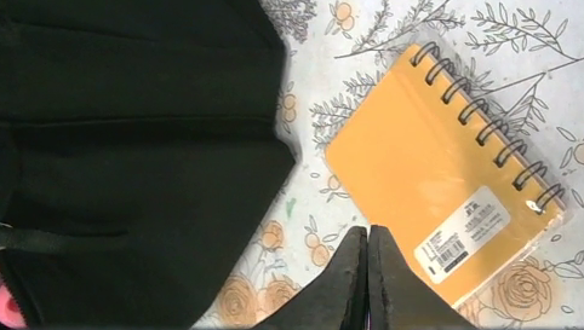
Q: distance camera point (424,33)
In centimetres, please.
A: roughly 25.2 centimetres
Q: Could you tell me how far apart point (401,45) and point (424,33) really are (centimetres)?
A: roughly 1.4 centimetres
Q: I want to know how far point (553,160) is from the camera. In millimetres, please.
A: roughly 208 millimetres
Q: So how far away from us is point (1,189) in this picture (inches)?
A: roughly 8.0 inches
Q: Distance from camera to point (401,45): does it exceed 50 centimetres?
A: nope
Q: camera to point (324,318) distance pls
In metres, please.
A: roughly 0.082 metres
